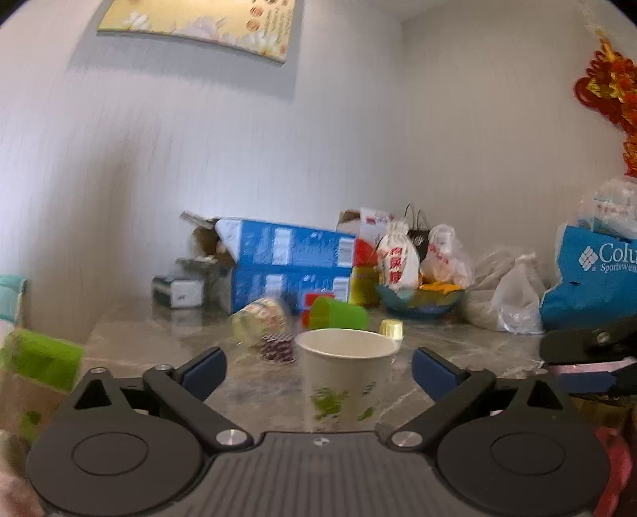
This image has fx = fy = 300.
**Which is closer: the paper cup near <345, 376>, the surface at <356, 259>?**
the paper cup near <345, 376>

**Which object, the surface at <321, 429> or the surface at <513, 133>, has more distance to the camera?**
the surface at <513, 133>

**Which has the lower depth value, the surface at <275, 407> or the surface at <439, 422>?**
the surface at <439, 422>

